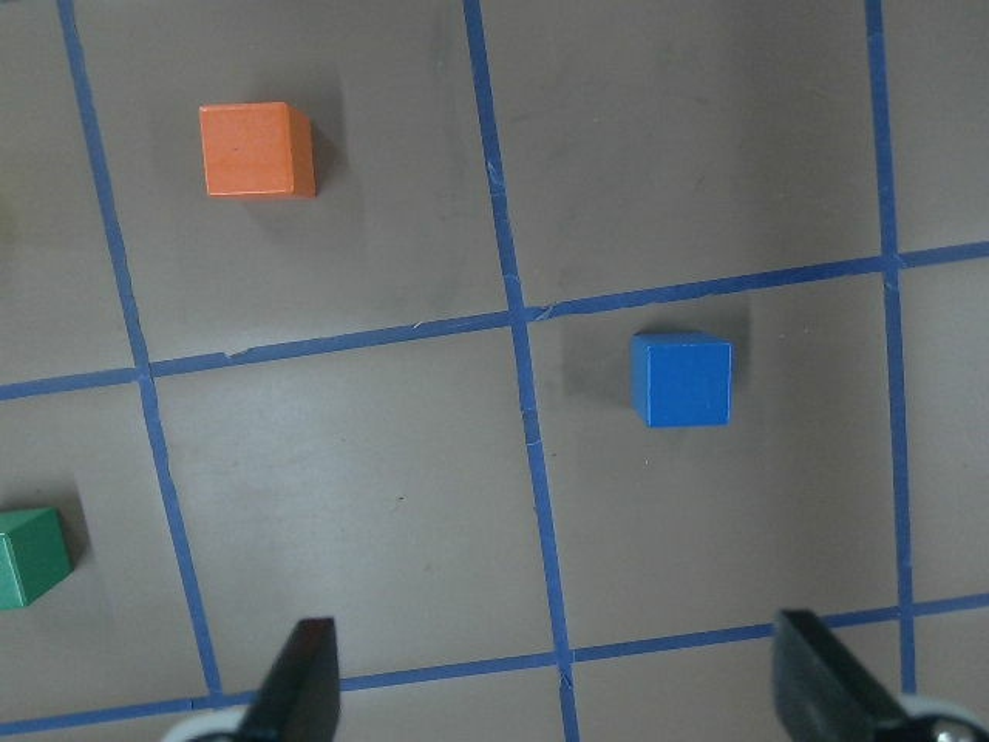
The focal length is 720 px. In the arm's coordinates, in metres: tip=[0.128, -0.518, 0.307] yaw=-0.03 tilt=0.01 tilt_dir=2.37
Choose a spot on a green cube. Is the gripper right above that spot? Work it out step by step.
Green cube: pixel (36, 565)
Spot straight below the gripper: (522, 410)
Offset right in the picture ≈ -0.314 m
Offset up in the picture ≈ -0.087 m
Picture right, in the arm's axes = (cos(yaw), sin(yaw)) = (cos(-0.03), sin(-0.03)) = (1.000, -0.030)
Picture up, in the arm's axes = (-sin(yaw), cos(yaw)) = (0.030, 1.000)
Move = offset right × picture right + offset up × picture up = -0.314 × (1.000, -0.030) + (-0.087) × (0.030, 1.000) = (-0.317, -0.078) m
Goal = tip + move = (0.128, -0.518) + (-0.317, -0.078) = (-0.189, -0.596) m
Distance to move = √((-0.317)² + (-0.078)²) = 0.326 m
Lined up (within 0.02 m)? 0.326 ≥ 0.02, so no
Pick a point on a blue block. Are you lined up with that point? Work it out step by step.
Blue block: pixel (682, 371)
Spot straight below the gripper: (522, 410)
Offset right in the picture ≈ 0.092 m
Offset up in the picture ≈ 0.029 m
Picture right, in the arm's axes = (cos(yaw), sin(yaw)) = (cos(-0.03), sin(-0.03)) = (1.000, -0.030)
Picture up, in the arm's axes = (-sin(yaw), cos(yaw)) = (0.030, 1.000)
Move = offset right × picture right + offset up × picture up = 0.092 × (1.000, -0.030) + 0.029 × (0.030, 1.000) = (0.093, 0.026) m
Goal = tip + move = (0.128, -0.518) + (0.093, 0.026) = (0.221, -0.492) m
Distance to move = √(0.093² + 0.026²) = 0.097 m
Lined up (within 0.02 m)? 0.097 ≥ 0.02, so no
